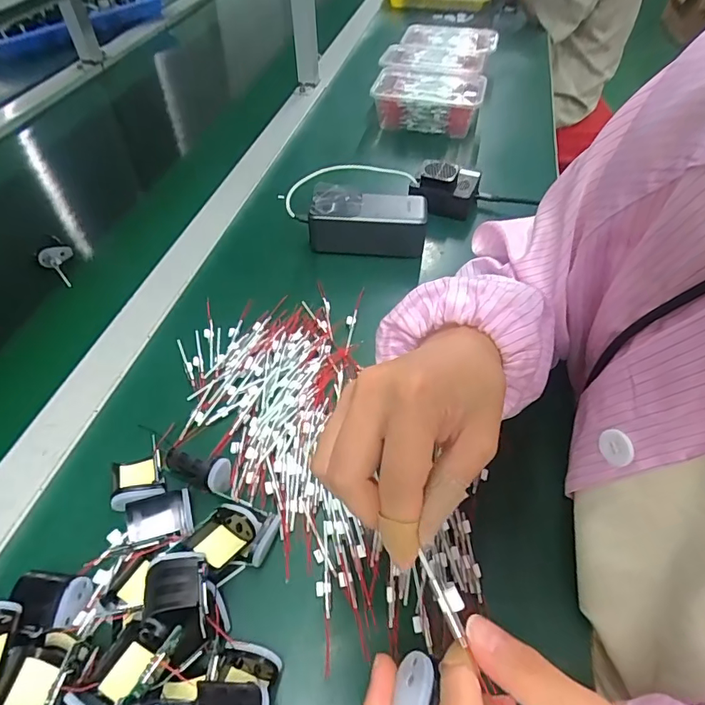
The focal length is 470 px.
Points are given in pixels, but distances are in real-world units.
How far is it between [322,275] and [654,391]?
0.392 m

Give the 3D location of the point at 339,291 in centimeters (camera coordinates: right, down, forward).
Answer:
(-1.6, -7.3, 56.1)

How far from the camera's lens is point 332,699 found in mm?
276

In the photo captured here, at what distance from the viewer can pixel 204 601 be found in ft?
0.887

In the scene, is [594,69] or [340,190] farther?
[594,69]

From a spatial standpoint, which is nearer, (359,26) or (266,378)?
(266,378)

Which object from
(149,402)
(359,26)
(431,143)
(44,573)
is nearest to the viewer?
(44,573)

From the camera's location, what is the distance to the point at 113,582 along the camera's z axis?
0.996ft

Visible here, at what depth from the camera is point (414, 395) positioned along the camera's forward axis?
0.643 ft

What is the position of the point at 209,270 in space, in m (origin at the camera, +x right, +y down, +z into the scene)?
(-0.155, -0.089, 0.506)

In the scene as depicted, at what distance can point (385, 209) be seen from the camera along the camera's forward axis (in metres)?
0.516

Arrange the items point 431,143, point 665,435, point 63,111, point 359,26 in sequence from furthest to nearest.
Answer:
point 359,26, point 63,111, point 431,143, point 665,435

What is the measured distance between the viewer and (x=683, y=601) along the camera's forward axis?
0.789ft

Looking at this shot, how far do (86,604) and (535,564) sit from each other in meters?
0.305

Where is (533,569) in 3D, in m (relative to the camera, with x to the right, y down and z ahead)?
(0.129, 0.155, 0.334)

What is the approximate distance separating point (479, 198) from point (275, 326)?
0.326 meters

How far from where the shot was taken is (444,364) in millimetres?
216

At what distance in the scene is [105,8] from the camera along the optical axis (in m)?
0.985

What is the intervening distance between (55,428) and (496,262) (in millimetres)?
387

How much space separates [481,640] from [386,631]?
0.125 m

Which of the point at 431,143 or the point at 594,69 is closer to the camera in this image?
the point at 431,143

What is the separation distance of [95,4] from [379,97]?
2.440ft

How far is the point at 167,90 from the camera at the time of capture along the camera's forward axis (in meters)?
1.319
